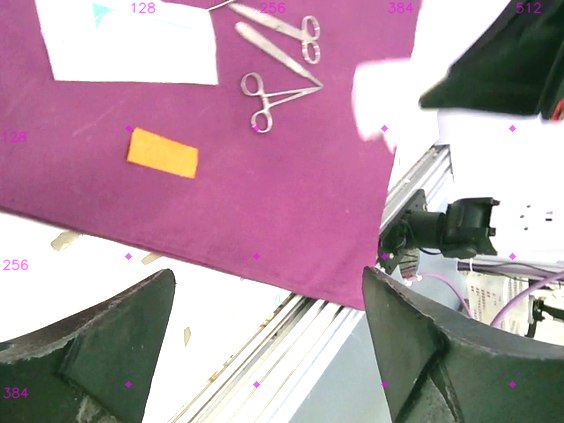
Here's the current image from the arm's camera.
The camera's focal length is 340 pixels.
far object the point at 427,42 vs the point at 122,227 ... the point at 427,42
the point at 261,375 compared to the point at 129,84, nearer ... the point at 129,84
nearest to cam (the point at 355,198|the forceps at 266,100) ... the forceps at 266,100
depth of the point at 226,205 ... 311 mm
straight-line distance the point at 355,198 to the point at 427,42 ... 432 mm
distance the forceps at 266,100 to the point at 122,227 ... 187 mm
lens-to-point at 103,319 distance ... 89 mm
